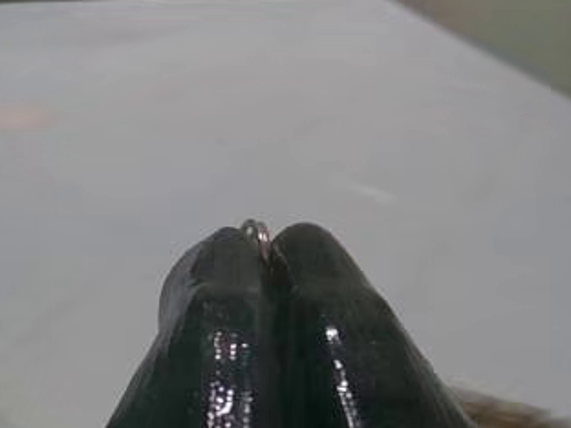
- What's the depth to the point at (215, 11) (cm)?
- I'd say 86.3 centimeters.
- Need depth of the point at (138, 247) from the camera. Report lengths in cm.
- Around 32.9 centimeters.
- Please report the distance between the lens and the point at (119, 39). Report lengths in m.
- The depth is 0.801 meters.
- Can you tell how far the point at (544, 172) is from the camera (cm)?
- Its depth is about 42.7 centimeters.
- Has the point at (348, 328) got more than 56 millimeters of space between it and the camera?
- yes
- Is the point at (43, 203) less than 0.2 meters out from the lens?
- no
